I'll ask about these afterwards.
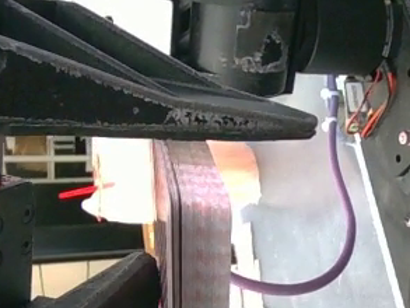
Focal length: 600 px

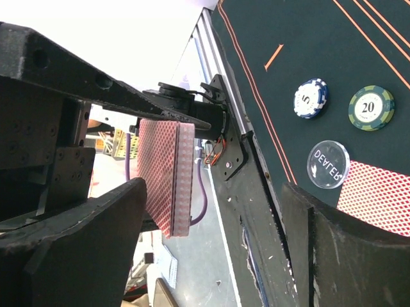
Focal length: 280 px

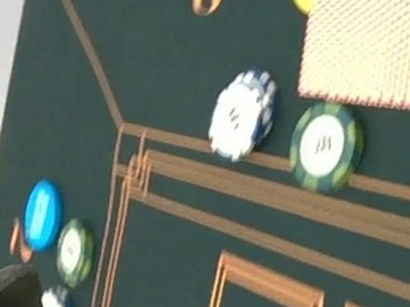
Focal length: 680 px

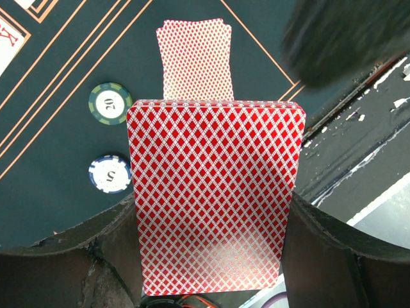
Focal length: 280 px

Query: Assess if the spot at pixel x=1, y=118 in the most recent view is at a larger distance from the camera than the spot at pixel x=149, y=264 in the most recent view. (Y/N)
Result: Y
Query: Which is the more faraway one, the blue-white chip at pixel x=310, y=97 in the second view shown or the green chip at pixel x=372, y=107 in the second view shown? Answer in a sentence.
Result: I think the blue-white chip.
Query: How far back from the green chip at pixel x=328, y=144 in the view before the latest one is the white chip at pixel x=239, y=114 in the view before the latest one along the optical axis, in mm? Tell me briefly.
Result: About 48 mm.
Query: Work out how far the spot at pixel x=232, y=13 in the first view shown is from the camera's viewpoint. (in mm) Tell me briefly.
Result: 345 mm.
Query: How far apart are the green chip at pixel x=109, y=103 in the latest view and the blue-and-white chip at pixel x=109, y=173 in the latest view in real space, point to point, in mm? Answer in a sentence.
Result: It's about 71 mm.
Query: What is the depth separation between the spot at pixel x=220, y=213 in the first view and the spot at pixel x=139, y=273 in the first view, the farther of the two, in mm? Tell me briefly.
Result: About 35 mm further away.
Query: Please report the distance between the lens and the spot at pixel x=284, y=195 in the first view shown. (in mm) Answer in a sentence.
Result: The depth is 627 mm.
